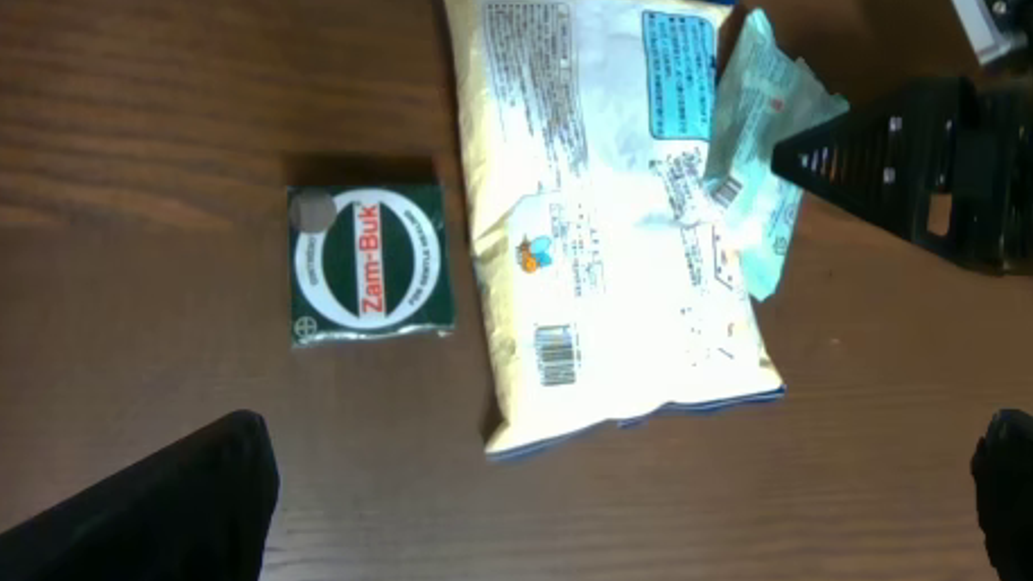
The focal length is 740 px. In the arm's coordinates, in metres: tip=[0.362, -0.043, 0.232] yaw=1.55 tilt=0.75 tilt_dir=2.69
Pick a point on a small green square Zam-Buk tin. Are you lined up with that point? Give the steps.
Small green square Zam-Buk tin: pixel (369, 229)
Going straight down, the gripper lands at: (414, 381)
Gap right in the image: about -0.024 m
Gap up in the image: about 0.061 m
Image right, in the arm's axes = (cos(yaw), sin(yaw)) = (cos(1.55), sin(1.55)) = (0.021, 1.000)
Image up, in the arm's axes = (-sin(yaw), cos(yaw)) = (-1.000, 0.021)
Move = gap right * image right + gap up * image up = -0.024 * (0.021, 1.000) + 0.061 * (-1.000, 0.021) = (-0.062, -0.023) m
New position = tip + move = (0.362, -0.043) + (-0.062, -0.023) = (0.300, -0.066) m
Distance to move = sqrt((-0.062)^2 + (-0.023)^2) = 0.066 m
Lined up (within 0.02 m)? 0.066 >= 0.02, so no
